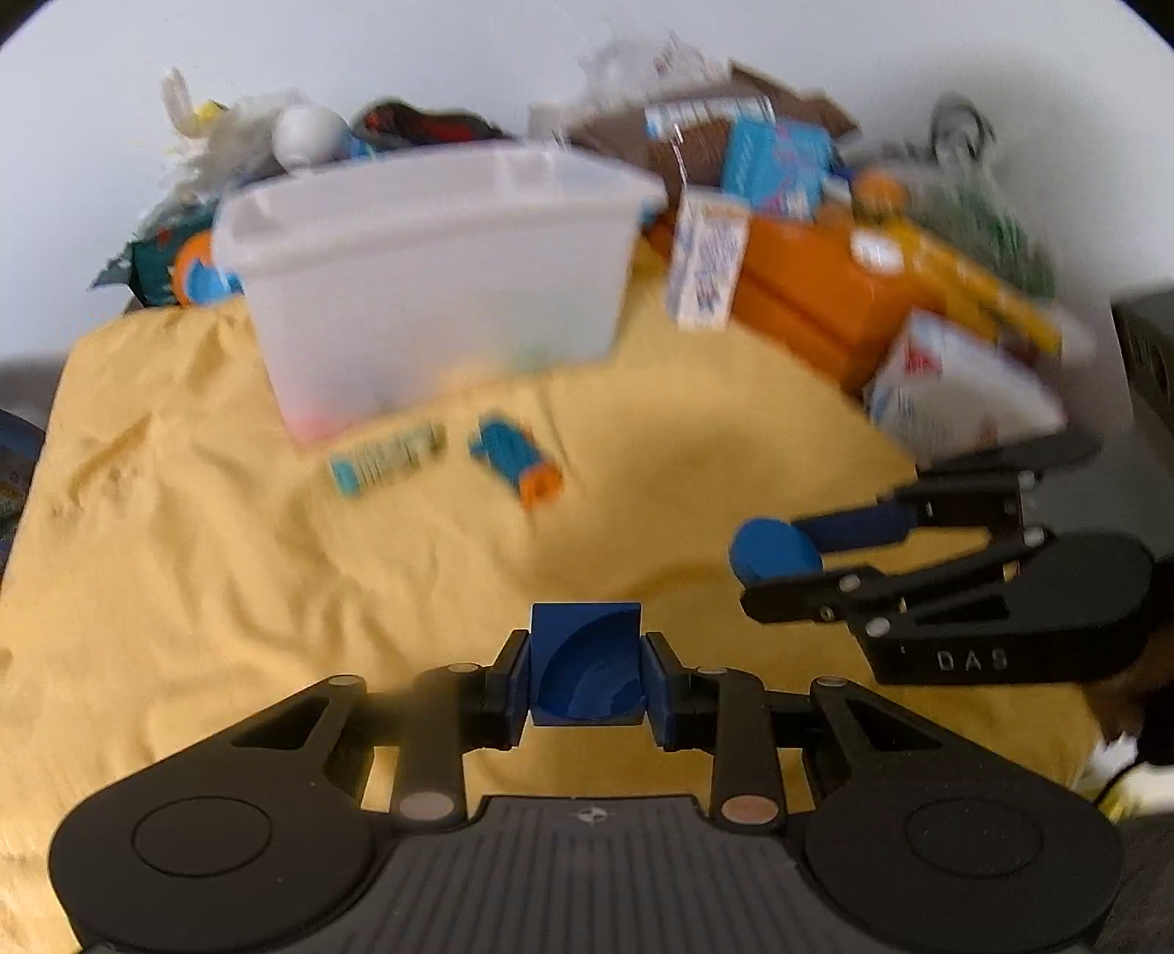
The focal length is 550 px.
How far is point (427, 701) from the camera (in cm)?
8.8
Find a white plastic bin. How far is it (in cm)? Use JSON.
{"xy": [397, 279], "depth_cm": 25.7}
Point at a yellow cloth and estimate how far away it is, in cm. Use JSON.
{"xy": [193, 571], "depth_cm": 22.3}
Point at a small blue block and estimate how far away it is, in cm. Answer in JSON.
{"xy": [585, 647], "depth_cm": 13.3}
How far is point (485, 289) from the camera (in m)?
0.29
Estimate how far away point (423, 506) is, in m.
0.27
